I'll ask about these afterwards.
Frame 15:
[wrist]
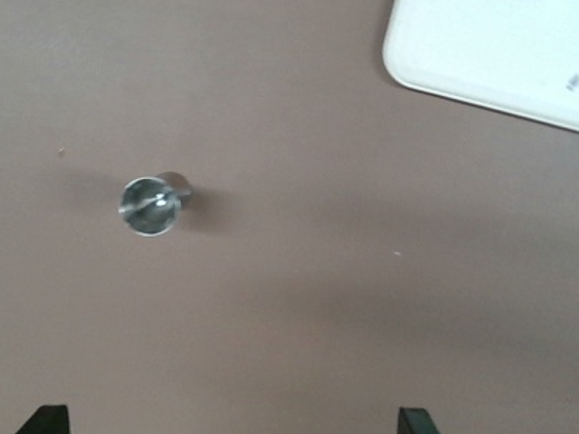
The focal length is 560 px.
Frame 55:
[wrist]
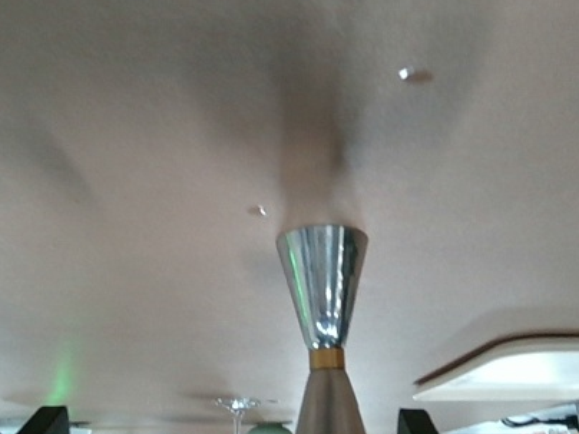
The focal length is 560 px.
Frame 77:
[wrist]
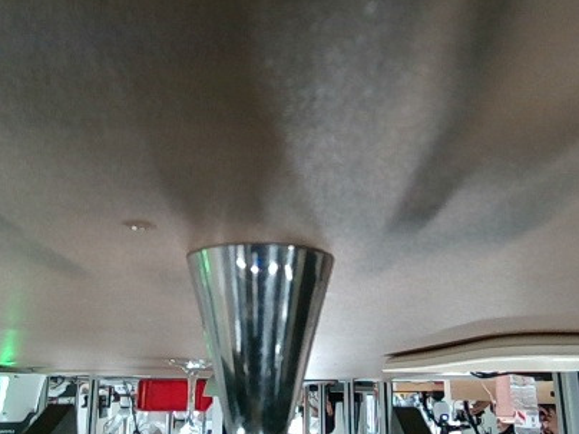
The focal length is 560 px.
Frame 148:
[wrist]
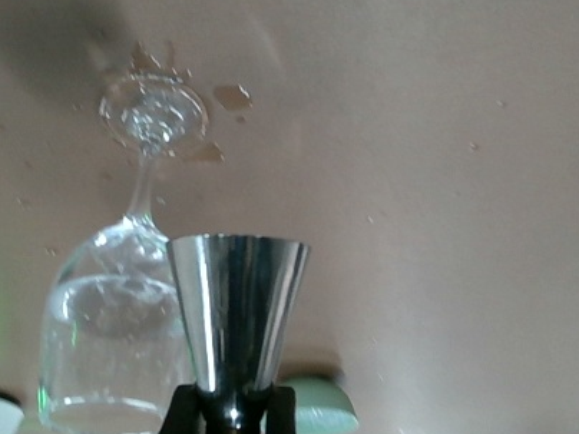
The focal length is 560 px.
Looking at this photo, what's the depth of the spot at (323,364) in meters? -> 0.723 m.
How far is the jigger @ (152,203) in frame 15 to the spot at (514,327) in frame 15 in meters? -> 0.407 m.
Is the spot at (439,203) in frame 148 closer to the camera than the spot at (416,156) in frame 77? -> No.
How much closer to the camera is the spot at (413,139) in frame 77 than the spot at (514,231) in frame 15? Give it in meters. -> 0.505 m.
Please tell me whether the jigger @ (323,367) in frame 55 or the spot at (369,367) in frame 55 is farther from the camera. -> The spot at (369,367) in frame 55.
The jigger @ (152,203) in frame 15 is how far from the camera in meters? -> 0.456 m.
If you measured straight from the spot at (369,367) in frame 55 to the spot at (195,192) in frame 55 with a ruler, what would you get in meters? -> 0.394 m.
